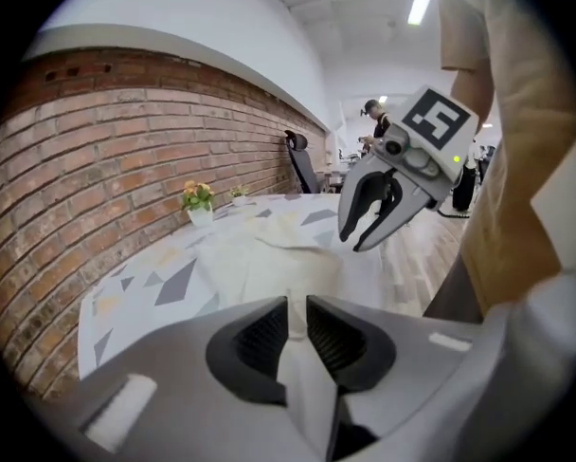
* **pixel (323, 220) depth from viewpoint (inches):** 13.5
* **pixel (304, 174) distance from lens (inches):** 39.8
* **distance camera to pixel (196, 110) (inches):** 16.5
* **pixel (284, 304) depth from viewpoint (inches):** 4.3
* **pixel (303, 264) depth (inches):** 8.5
